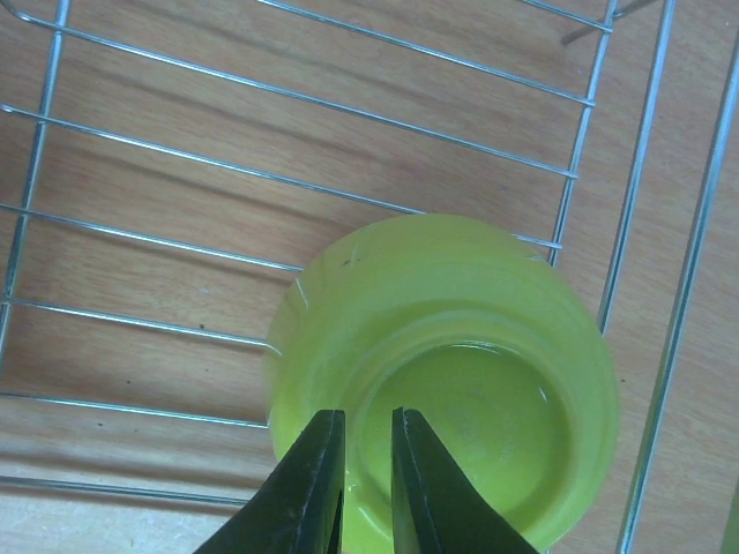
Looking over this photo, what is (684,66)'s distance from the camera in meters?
0.218

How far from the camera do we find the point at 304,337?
114mm

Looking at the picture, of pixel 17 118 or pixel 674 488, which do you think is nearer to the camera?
pixel 17 118

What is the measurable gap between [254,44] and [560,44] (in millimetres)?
137

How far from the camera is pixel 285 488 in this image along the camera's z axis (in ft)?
0.198

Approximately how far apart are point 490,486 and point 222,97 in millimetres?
168

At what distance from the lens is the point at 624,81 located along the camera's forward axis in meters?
0.213

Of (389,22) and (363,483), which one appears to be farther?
(389,22)

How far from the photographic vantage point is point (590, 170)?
0.213m

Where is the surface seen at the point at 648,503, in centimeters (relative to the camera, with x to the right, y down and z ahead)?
(14.6, 11.9, 23.2)

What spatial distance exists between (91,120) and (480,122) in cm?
16.0

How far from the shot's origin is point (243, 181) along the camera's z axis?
0.609 feet

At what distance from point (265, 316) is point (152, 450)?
0.072 meters

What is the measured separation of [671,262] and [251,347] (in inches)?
8.15

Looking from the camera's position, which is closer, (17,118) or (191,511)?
(17,118)

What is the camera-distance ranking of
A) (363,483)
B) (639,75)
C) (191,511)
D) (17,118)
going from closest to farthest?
1. (363,483)
2. (17,118)
3. (191,511)
4. (639,75)

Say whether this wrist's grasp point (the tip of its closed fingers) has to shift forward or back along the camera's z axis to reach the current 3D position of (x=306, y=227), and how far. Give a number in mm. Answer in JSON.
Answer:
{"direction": "forward", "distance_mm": 96}

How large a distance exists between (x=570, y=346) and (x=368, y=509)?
0.063 metres

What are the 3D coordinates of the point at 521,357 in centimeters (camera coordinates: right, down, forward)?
(3.7, 2.0, 10.8)

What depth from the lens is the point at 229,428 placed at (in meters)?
0.192

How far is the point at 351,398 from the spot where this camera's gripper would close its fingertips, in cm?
1.2

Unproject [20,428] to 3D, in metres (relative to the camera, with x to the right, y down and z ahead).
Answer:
(-0.136, 0.061, 0.176)

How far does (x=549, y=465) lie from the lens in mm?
111

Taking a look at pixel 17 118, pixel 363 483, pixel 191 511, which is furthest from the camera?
pixel 191 511

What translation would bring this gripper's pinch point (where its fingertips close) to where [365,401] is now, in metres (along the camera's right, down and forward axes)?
(-0.001, -0.004, 0.010)

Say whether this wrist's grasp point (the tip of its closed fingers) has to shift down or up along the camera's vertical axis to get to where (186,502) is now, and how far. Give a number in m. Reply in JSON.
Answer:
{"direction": "down", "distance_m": 0.063}

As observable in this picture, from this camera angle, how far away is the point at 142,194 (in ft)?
0.587
